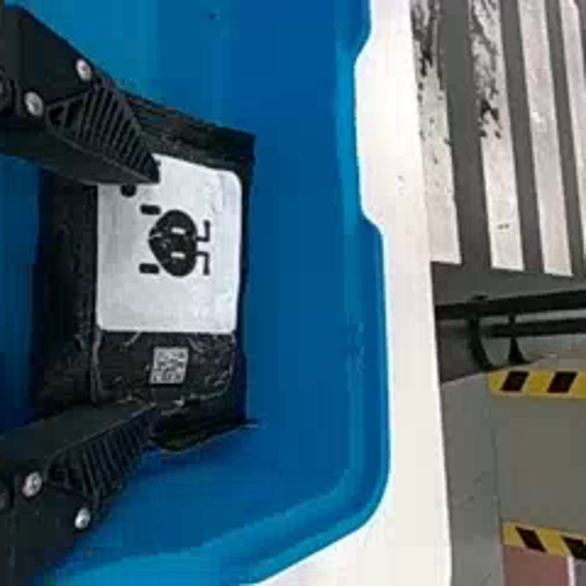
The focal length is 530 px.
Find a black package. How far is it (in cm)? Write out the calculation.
Pixel: (142, 242)
Edge pixels: (38, 269), (245, 275)
Size in the image = sqrt((245 - 38)**2 + (275 - 269)**2) = 207 px
Physical size ~ 7.3 cm
Depth = focal length * physical size / size in the image = 530 * 7.3 / 207 = 18.7 cm
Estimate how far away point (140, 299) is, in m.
0.177
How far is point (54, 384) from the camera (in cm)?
16.7
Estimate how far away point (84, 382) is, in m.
0.165
